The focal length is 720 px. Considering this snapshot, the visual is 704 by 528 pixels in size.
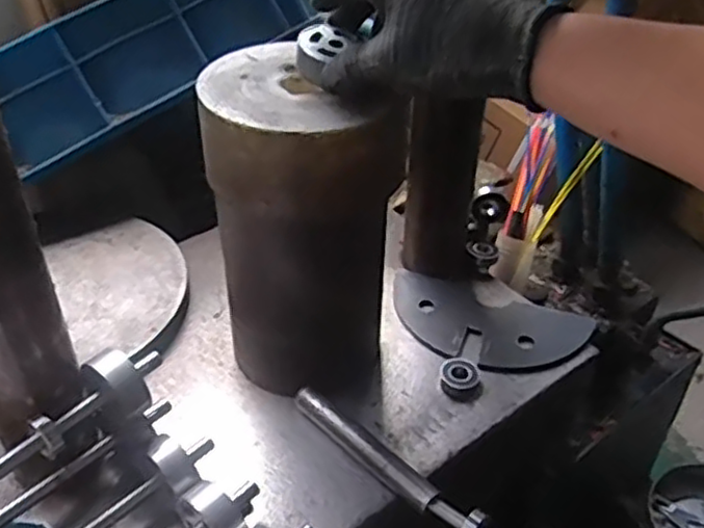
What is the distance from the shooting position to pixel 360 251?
0.579 metres

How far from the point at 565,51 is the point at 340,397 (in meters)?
0.339

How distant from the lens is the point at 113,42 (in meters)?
0.738

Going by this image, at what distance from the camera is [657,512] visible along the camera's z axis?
83.6 centimetres

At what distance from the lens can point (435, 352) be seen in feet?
2.131

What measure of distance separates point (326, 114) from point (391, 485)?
0.270 metres

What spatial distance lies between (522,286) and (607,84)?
1.519 feet

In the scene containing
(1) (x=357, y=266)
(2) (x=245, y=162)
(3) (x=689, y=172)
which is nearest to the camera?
(3) (x=689, y=172)

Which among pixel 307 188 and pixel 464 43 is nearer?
pixel 464 43

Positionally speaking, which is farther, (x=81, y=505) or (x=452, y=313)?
(x=452, y=313)

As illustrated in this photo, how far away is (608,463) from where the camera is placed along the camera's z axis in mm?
928

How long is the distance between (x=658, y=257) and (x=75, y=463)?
3.623 feet

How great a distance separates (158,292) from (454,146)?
1.014 feet

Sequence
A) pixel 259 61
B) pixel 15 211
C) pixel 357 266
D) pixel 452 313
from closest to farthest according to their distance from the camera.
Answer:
pixel 15 211
pixel 259 61
pixel 357 266
pixel 452 313

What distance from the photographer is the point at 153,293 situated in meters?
0.678

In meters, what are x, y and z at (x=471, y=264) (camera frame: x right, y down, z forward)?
(0.122, 0.001, 0.738)

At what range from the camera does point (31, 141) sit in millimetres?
713

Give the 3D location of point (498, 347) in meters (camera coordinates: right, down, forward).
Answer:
(0.133, 0.076, 0.656)

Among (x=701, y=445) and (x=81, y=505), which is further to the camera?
(x=701, y=445)

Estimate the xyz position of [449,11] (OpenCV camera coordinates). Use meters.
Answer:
(0.055, -0.141, 0.403)

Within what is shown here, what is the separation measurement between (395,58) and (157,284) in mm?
369

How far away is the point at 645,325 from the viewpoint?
827 mm

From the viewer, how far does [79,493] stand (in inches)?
21.51
